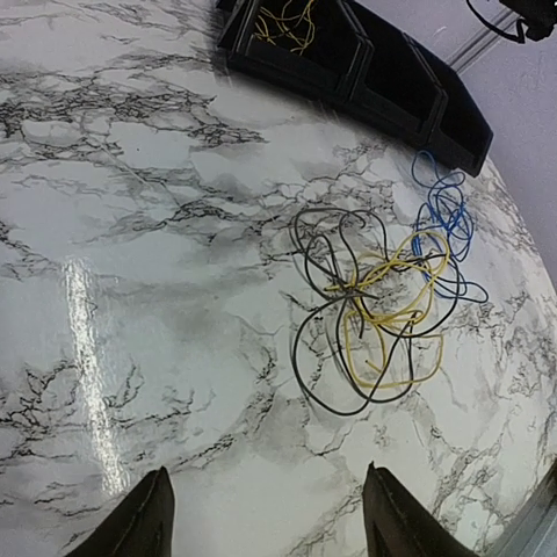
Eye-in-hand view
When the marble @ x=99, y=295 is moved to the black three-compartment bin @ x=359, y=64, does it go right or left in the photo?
Right.

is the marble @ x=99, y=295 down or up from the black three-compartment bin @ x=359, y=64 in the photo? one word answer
Down.

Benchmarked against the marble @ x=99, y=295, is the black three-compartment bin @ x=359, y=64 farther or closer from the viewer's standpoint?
Farther.

